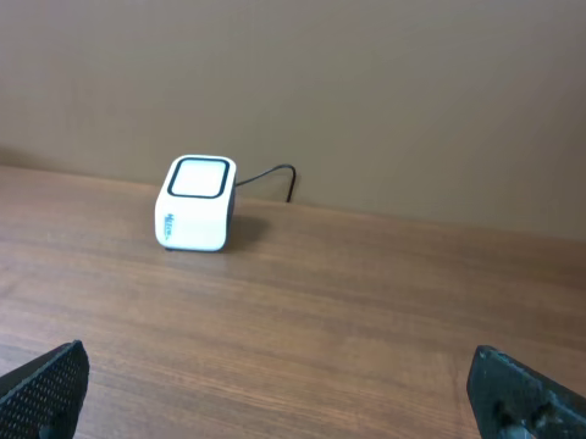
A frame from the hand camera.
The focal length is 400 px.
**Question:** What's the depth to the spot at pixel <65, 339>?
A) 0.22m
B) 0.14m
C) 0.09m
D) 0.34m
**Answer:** D

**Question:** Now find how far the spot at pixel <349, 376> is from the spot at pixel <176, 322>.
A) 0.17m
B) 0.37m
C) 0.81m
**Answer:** A

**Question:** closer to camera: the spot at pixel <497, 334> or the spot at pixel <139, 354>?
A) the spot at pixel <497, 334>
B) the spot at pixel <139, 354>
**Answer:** B

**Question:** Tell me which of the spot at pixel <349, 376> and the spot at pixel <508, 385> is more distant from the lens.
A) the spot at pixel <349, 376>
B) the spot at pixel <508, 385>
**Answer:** A

